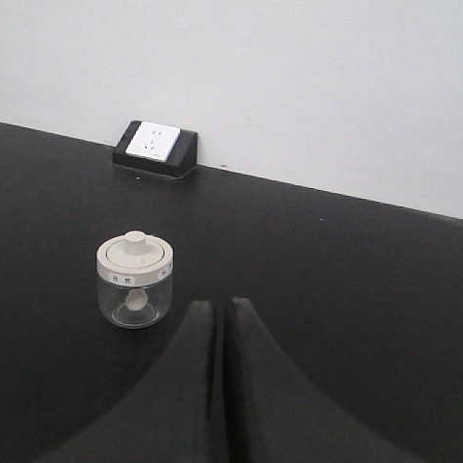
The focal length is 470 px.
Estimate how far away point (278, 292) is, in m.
0.60
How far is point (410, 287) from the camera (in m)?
0.63
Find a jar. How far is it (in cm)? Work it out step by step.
Location: (133, 260)
Edge pixels: (134, 231), (134, 328)
Size in pixels = 328 - 231 = 97 px
Physical size: about 10.5 cm
Depth = focal length * physical size / size in pixels = 470 * 10.5 / 97 = 50.9 cm
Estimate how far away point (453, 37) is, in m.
0.73
